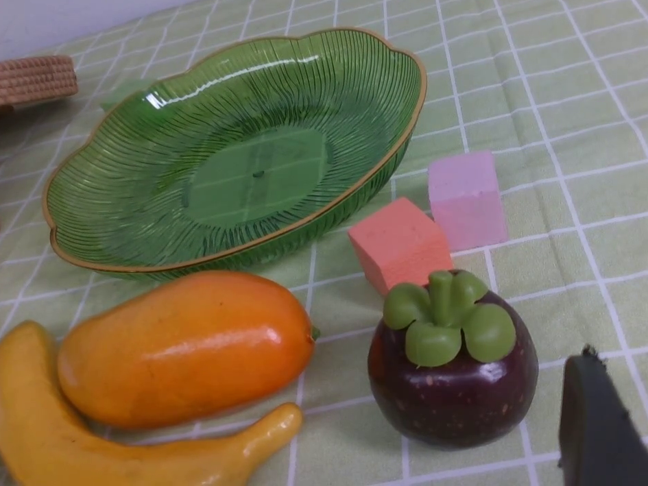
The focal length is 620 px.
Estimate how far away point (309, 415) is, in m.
0.278
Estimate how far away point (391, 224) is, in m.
0.303
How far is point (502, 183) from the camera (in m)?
0.360
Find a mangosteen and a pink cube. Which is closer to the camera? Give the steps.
Mangosteen: at (450, 356), depth ~ 21.1 cm
Pink cube: at (463, 179), depth ~ 31.4 cm
Depths: 21.1 < 31.4
Closer to the camera: mangosteen
